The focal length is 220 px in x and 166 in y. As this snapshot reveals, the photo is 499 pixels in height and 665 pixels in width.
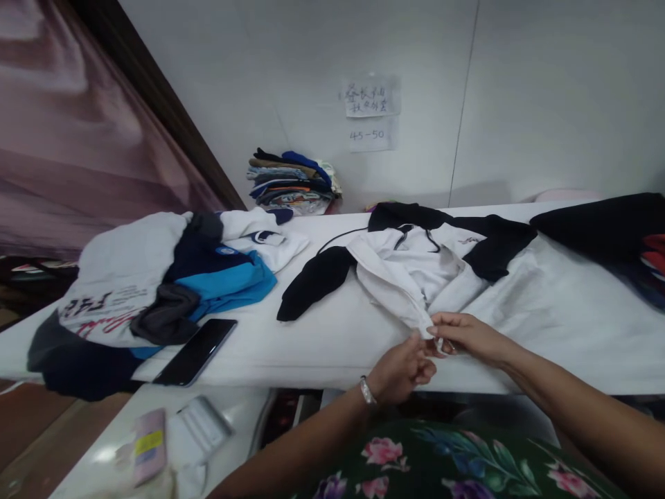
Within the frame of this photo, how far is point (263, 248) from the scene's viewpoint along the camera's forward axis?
743 mm

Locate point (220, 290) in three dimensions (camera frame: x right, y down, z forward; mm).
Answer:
(-269, 134, 586)

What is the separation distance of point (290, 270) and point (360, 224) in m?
0.392

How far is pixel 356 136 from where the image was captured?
49.35 inches

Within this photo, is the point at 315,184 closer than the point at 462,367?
No

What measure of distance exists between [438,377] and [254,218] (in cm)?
76.4

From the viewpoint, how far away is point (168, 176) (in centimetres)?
165.5

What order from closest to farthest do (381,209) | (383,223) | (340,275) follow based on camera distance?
(340,275) < (383,223) < (381,209)

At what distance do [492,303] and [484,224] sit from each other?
1.342 feet

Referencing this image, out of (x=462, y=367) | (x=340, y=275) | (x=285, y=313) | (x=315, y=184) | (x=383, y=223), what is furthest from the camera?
(x=315, y=184)

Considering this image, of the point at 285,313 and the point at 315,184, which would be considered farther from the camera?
the point at 315,184

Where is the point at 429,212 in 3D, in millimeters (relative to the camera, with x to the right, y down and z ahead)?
(390, -196, 810)

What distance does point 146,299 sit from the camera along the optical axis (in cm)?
56.6

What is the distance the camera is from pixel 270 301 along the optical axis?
589mm

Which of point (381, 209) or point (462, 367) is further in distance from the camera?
point (381, 209)

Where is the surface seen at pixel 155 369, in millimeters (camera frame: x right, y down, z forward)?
(-338, 311, 486)

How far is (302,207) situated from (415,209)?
66.4cm

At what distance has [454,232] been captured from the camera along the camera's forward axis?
0.656 m

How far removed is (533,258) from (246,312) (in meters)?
0.734

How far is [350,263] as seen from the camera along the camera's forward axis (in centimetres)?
59.7

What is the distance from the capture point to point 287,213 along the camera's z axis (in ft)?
3.433

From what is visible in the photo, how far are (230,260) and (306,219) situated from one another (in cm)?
44.5

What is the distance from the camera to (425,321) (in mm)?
322
